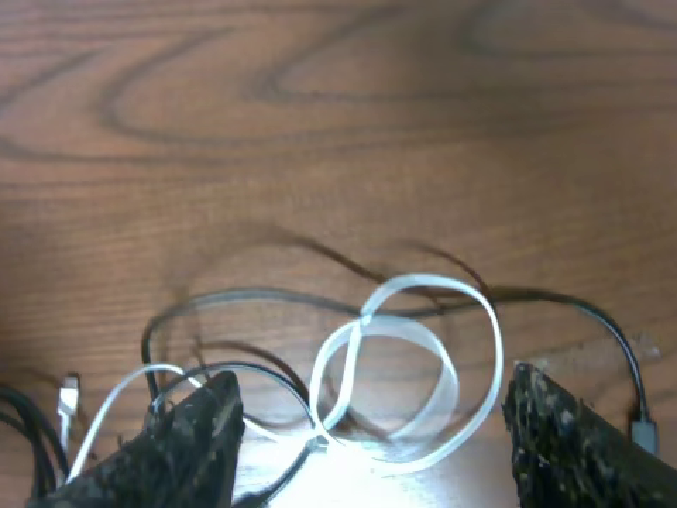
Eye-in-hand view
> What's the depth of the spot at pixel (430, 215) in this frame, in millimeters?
290 millimeters
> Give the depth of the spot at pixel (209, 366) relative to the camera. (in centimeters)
30 centimeters
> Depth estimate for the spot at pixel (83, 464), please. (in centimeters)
31 centimeters
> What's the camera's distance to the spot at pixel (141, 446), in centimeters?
7 centimeters
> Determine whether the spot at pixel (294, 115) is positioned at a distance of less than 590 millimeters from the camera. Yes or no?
yes
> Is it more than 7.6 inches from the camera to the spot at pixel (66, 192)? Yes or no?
yes
